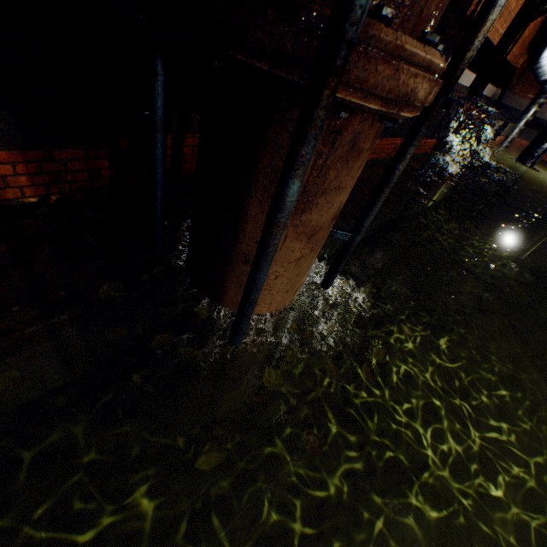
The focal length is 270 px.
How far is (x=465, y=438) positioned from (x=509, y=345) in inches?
200

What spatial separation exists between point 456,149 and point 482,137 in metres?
2.77

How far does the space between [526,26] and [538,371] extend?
15002 mm

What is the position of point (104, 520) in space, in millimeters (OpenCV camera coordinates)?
(-2318, 3386, 3756)

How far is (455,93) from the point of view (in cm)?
1179

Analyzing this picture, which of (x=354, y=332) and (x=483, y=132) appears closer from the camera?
(x=354, y=332)

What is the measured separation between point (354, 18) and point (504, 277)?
15604 mm

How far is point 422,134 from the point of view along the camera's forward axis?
163 cm

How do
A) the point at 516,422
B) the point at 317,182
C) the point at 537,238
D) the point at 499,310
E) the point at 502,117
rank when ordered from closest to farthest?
the point at 317,182 → the point at 516,422 → the point at 499,310 → the point at 537,238 → the point at 502,117

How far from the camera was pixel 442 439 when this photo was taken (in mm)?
6395

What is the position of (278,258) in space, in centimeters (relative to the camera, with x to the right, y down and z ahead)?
(3, -9, 173)

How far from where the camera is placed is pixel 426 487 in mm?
5379

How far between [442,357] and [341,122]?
9.14 m

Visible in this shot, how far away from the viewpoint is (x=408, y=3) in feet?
3.21

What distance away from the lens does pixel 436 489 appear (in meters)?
5.41

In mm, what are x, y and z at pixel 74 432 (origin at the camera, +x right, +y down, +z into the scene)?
(-2932, 2339, 4035)

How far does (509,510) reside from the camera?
560 centimetres

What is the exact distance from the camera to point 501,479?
606cm

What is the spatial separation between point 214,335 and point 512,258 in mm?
16231

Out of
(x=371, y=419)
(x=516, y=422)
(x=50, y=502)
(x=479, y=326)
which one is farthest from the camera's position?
(x=479, y=326)

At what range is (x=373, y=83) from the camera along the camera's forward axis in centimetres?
99

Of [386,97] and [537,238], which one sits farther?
[537,238]

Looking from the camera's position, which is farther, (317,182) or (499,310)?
(499,310)
